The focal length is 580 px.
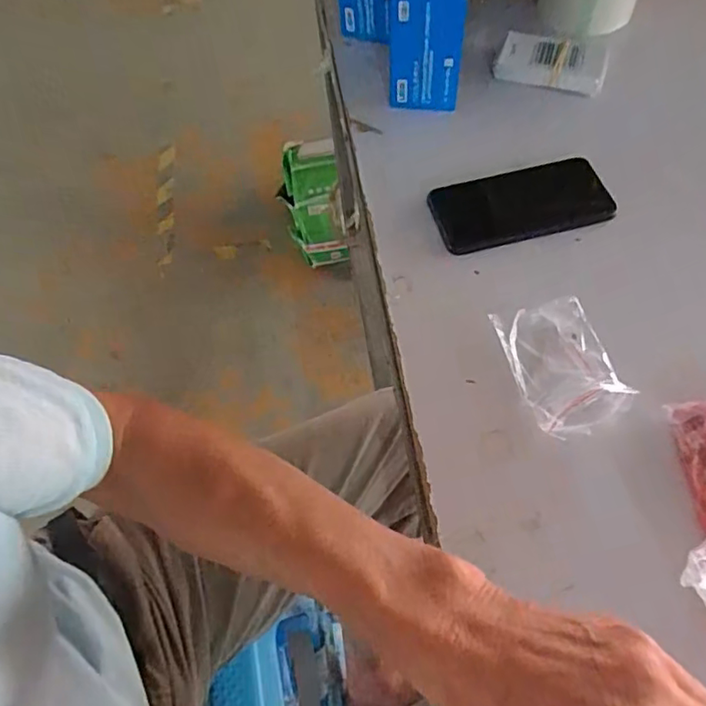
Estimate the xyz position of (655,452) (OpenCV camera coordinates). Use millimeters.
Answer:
(215, 71, 415)

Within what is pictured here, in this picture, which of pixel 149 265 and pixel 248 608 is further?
pixel 149 265

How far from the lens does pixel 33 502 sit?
0.303 metres

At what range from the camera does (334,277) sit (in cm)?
154.0

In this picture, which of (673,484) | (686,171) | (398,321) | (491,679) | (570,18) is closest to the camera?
(491,679)

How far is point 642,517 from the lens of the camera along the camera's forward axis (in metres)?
0.421

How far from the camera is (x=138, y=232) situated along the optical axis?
1.795m

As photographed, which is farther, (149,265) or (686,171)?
(149,265)

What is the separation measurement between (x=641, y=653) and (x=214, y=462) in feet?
0.733

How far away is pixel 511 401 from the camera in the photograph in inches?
17.49

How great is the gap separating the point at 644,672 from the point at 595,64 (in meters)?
0.609

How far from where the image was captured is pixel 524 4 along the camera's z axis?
0.752 m

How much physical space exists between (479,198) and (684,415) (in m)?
0.252

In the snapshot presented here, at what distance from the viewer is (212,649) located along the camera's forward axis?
0.517m

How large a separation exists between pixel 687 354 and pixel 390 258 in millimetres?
410

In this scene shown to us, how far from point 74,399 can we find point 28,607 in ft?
0.406

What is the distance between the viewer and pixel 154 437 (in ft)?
1.120

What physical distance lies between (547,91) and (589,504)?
1.443 ft

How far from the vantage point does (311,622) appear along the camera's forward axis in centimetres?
87.0

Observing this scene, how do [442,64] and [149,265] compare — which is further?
[149,265]

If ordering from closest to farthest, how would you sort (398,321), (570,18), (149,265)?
(398,321), (570,18), (149,265)

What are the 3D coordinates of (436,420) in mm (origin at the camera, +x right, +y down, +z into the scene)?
(63, 51, 443)

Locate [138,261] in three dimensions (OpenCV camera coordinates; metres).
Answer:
(-0.687, -0.295, 1.875)
